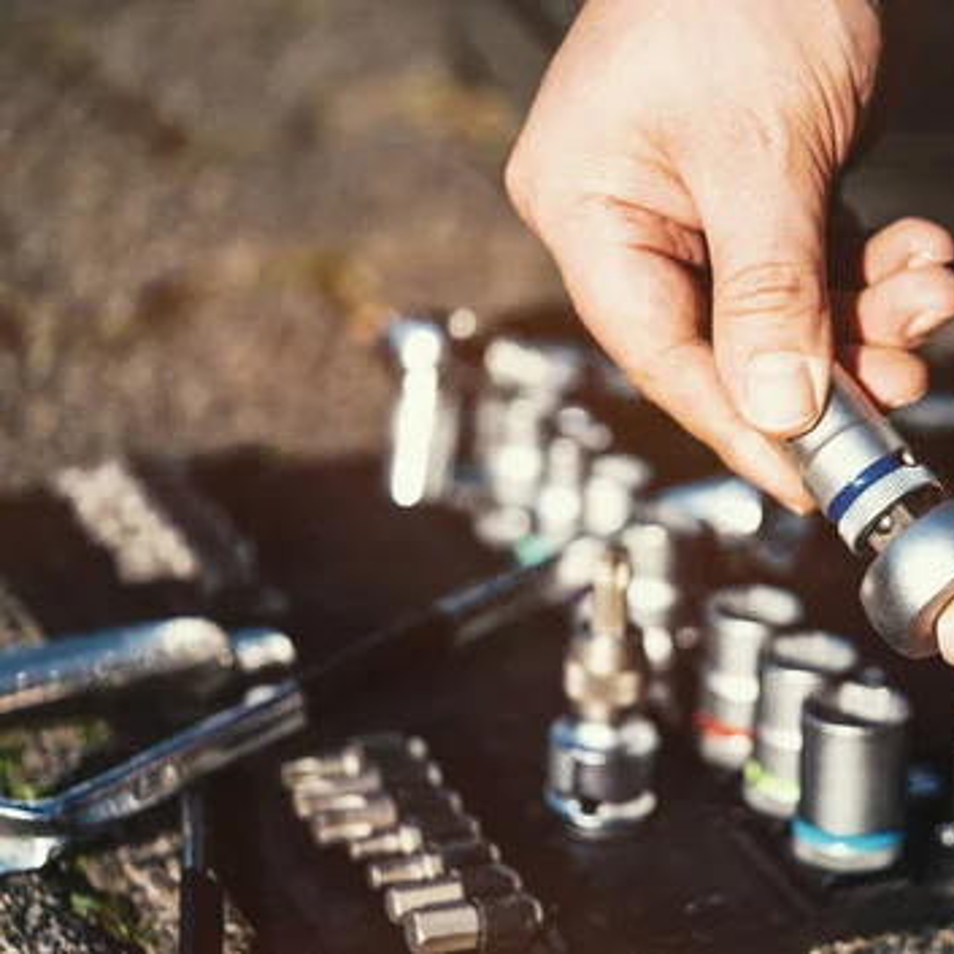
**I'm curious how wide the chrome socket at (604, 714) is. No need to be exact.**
2 centimeters

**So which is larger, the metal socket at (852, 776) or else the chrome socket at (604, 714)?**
the chrome socket

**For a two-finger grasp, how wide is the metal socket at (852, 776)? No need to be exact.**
2 centimeters

